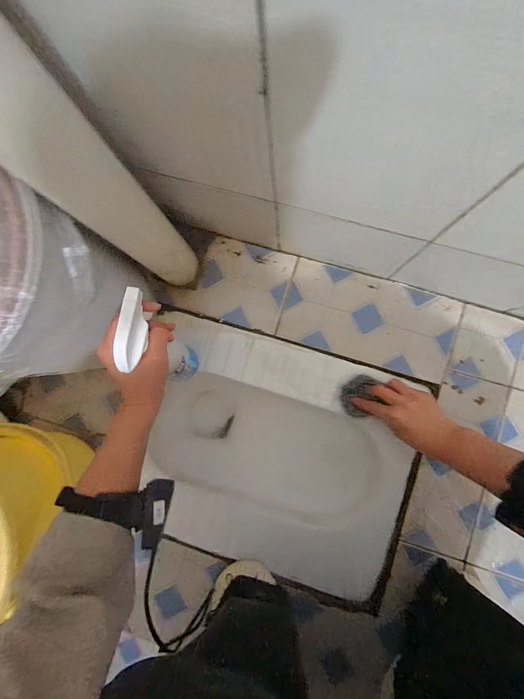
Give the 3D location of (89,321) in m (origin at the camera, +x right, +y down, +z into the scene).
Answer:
(-0.203, -0.033, 0.347)

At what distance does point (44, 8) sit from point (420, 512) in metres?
0.730

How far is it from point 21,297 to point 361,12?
0.331 metres

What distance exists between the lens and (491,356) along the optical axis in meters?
0.496

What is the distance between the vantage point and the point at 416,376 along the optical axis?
50.8cm

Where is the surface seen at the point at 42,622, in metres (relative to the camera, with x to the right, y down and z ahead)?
(-0.184, 0.228, 0.246)

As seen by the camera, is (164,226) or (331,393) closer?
(164,226)

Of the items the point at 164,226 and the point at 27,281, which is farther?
the point at 164,226

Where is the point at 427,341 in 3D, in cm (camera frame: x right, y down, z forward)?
(28.5, -1.3, 50.7)

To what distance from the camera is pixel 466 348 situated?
0.502m

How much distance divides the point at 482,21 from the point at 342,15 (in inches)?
3.32

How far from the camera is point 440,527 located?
1.575ft

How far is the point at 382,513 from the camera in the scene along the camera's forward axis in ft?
1.671

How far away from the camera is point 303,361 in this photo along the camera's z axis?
533 millimetres

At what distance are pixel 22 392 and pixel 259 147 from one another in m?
0.575

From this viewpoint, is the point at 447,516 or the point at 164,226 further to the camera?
the point at 447,516

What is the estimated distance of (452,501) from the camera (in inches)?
18.94

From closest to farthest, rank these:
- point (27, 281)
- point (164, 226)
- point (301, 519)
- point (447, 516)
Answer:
point (27, 281) < point (164, 226) < point (447, 516) < point (301, 519)

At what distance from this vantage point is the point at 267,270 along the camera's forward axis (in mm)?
539

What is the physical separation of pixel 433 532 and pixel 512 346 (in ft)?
1.098

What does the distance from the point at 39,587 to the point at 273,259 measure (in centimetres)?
51.7

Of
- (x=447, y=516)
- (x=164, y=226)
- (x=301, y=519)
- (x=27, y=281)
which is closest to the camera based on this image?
(x=27, y=281)

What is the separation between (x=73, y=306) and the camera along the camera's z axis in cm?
31.1
